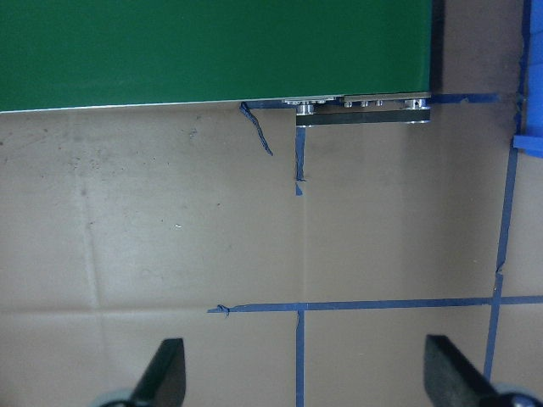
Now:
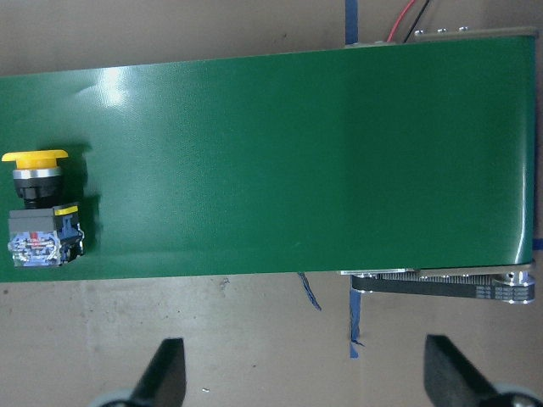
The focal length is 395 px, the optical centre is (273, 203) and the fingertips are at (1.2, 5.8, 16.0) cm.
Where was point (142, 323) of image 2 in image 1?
[123, 169]
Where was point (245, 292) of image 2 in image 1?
[210, 140]
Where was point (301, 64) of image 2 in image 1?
out of view
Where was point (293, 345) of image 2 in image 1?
[249, 185]
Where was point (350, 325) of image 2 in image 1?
[296, 167]
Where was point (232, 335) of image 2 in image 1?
[199, 178]
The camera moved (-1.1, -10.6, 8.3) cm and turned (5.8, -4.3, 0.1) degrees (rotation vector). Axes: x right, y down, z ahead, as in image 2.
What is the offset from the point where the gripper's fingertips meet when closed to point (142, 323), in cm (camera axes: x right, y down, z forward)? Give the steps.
Same point in image 1: (123, 169)
Lens distortion: small
With the camera's turn undone = (123, 169) rotated by (-5.8, 4.3, -0.1) degrees = (156, 210)
Disparity in y = 210 − 323 = -113 px
Pixels from centre = 210 − 203 = 7 px
Depth = (focal length × move down − pixels from centre × move ahead) ÷ disparity = (395 × (-10.6) − 7 × 8.3) ÷ (-113) = (-4187 − 58.1) ÷ (-113) = -4245.1 ÷ (-113) = 37.6 cm
Right of the camera = (x − centre x) × depth ÷ focal length = (142 − 273) × 37.6 ÷ 395 = -12.5 cm
Down from the camera = (y − centre y) × depth ÷ focal length = (323 − 203) × 37.6 ÷ 395 = 11.4 cm
Offset = (right, down, depth) − fingertips = (-12.5, 11.4, 37.6) − (1.2, 5.8, 16.0) = (-13.7, 5.6, 21.6) cm
Is that point where the fingertips would close? no
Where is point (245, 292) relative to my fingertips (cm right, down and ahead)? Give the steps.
Same point in image 1: (210, 140)
Lens distortion: small
With the camera's turn undone = (210, 140) rotated by (-5.8, 4.3, -0.1) degrees = (241, 181)
Disparity in y = 181 − 292 = -111 px
Pixels from centre = 181 − 203 = -22 px
Depth = (focal length × move down − pixels from centre × move ahead) ÷ disparity = (395 × (-10.6) − (-22) × 8.3) ÷ (-111) = (-4187 − (-182.6)) ÷ (-111) = -4004.4 ÷ (-111) = 36.1 cm
Right of the camera = (x − centre x) × depth ÷ focal length = (245 − 273) × 36.1 ÷ 395 = -2.6 cm
Down from the camera = (y − centre y) × depth ÷ focal length = (292 − 203) × 36.1 ÷ 395 = 8.1 cm
Offset = (right, down, depth) − fingertips = (-2.6, 8.1, 36.1) − (1.2, 5.8, 16.0) = (-3.8, 2.3, 20.1) cm
Is that point where the fingertips would close? no
